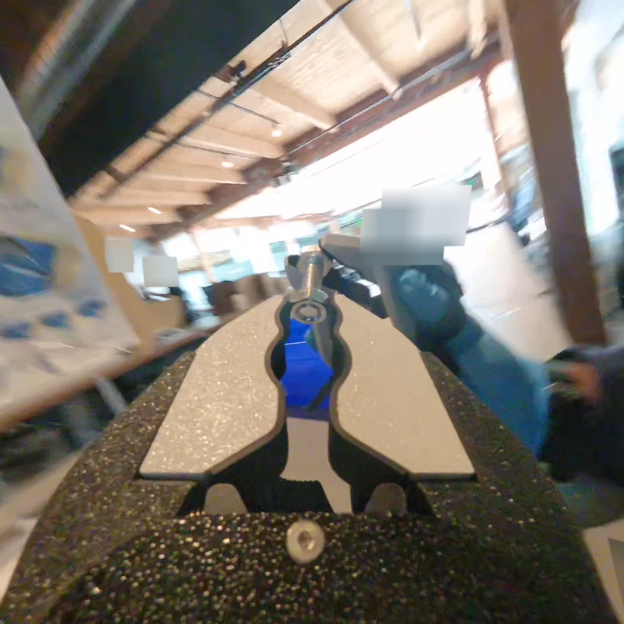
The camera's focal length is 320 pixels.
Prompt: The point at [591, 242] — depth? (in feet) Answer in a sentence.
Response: The camera's distance to the point at [591, 242] comes out to 4.6 ft.

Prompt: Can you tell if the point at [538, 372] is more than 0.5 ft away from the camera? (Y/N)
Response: Y

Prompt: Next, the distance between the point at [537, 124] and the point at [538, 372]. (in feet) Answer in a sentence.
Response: Measured point to point, the point at [537, 124] and the point at [538, 372] are 5.5 ft apart.

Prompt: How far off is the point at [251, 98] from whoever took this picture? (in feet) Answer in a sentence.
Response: The point at [251, 98] appears at a camera distance of 14.9 ft.

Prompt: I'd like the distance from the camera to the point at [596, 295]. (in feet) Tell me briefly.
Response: The point at [596, 295] is at a depth of 4.7 ft.

